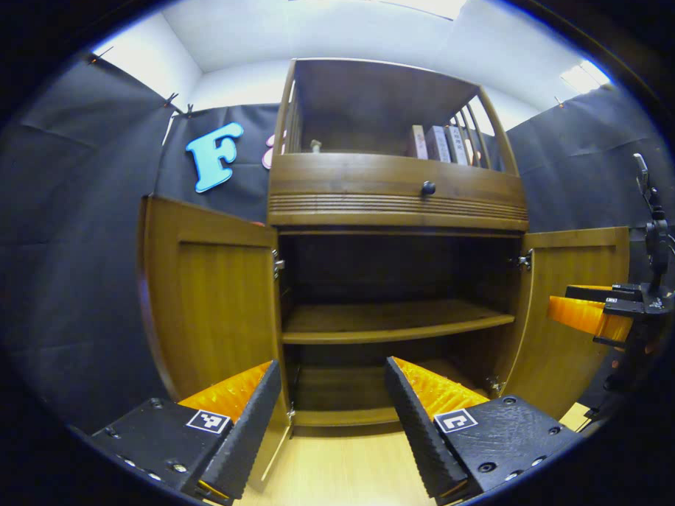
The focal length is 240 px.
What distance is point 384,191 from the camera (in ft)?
1.243

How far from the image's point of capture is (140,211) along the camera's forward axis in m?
0.109

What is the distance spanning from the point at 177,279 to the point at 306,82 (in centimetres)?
71.6

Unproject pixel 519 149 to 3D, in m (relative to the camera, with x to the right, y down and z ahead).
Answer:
(0.950, -0.625, 0.843)

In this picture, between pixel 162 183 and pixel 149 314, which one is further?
pixel 162 183

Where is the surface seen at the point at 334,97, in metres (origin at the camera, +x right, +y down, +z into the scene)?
(-0.010, -0.572, 0.608)

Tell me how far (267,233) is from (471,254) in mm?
611

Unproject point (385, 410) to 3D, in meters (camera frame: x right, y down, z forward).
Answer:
(0.119, 0.450, 0.460)

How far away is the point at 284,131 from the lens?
1.369 ft

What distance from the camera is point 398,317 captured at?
49.8 centimetres

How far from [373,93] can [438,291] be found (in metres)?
0.798

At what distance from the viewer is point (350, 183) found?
14.82 inches

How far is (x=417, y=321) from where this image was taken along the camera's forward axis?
1.516ft

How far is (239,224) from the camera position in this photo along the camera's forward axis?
0.812 ft

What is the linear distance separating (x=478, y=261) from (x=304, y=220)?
0.530 m

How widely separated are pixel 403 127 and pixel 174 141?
94.3 cm

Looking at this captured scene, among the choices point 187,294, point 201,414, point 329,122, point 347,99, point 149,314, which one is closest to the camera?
point 201,414

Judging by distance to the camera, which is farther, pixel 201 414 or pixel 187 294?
pixel 187 294

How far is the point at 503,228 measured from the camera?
38.4cm

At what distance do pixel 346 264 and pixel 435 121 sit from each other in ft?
2.250

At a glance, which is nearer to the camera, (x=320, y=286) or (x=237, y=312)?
(x=237, y=312)

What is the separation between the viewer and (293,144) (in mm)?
592

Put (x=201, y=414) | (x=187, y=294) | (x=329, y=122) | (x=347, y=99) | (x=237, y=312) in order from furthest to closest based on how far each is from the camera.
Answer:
(x=329, y=122) > (x=347, y=99) > (x=237, y=312) > (x=187, y=294) > (x=201, y=414)
